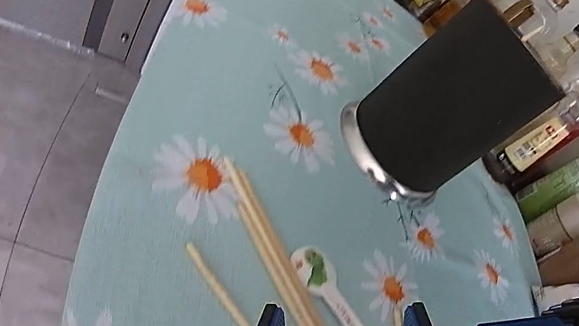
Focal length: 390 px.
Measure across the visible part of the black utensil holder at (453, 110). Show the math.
Real span ≈ 10.0 cm
Opposite edges: (404, 60), (485, 155)
Apparent span = sqrt((485 - 404)^2 + (155 - 60)^2) = 125 px
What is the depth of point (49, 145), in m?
0.95
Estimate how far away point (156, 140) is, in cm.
20.6
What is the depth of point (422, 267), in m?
0.31
